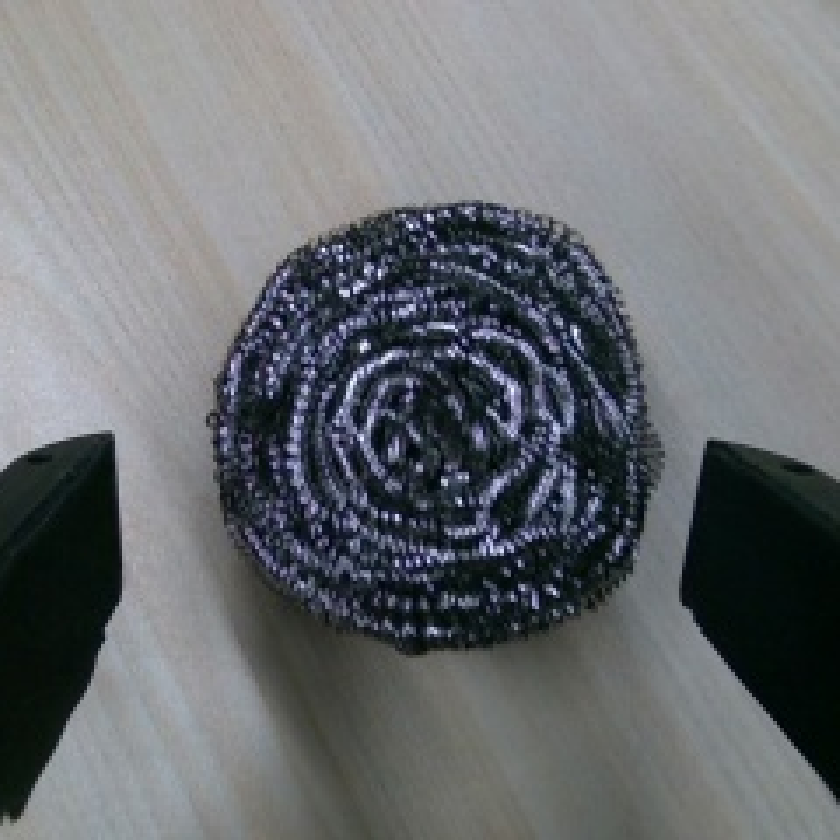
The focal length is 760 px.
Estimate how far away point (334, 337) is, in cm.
9.4
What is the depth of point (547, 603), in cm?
9.1
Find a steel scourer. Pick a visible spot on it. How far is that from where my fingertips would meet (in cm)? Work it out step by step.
Where the fingertips would meet: pixel (388, 464), depth ≈ 11.2 cm
Steel scourer: pixel (435, 418), depth ≈ 9.1 cm
Ahead = object depth − fingertip depth = 9.1 − 11.2 = -2.1 cm
Right of the fingertips ≈ 0.4 cm
Down from the fingertips ≈ -0.7 cm
Straight-line distance = √(ahead² + right² + down²) = √((-2.1)² + 0.4² + (-0.7)²) = 2.2 cm
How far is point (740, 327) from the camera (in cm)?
12.9
